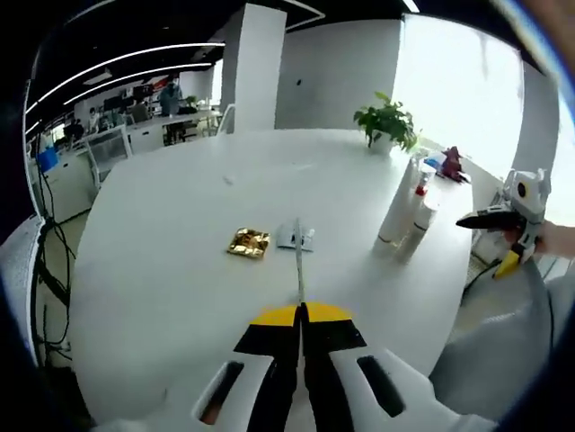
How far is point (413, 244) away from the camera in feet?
0.911

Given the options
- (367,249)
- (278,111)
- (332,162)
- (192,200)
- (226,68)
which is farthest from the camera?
(278,111)

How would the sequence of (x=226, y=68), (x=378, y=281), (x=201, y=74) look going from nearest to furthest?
(x=378, y=281), (x=226, y=68), (x=201, y=74)

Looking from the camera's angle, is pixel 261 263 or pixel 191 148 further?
pixel 191 148

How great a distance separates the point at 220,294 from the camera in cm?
23.3

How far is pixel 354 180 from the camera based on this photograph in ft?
1.934

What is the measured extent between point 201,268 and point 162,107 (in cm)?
412.7

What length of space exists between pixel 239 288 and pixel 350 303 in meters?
0.158

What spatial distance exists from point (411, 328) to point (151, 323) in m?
0.362

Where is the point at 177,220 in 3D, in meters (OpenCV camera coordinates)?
(-0.238, 0.010, 0.346)

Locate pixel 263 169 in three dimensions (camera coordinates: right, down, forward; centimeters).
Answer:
(-8.8, -14.6, 58.3)

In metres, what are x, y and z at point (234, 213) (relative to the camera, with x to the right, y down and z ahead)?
(-0.120, -0.005, 0.385)

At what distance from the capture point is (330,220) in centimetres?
39.8

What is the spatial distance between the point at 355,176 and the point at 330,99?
2664 millimetres

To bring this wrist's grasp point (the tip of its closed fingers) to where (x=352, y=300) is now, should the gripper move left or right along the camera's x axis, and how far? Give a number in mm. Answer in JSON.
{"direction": "right", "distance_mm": 90}

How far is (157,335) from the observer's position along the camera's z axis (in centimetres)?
16.2

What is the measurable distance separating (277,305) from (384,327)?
153 mm

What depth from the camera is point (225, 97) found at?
243.9cm

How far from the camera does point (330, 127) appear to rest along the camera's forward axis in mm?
2823

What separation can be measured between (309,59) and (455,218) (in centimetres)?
341.8

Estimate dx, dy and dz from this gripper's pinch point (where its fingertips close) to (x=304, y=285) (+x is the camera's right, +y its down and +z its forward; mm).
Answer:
(20, 49, 136)

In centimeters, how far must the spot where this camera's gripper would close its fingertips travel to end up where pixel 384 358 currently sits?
8.6

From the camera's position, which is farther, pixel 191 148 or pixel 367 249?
pixel 191 148

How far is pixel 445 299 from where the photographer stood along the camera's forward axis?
234 mm

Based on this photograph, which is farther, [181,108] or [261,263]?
[181,108]

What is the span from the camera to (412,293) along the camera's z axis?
0.820 ft

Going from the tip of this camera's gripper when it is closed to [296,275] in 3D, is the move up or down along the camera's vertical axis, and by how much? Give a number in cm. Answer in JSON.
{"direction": "down", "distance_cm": 3.8}
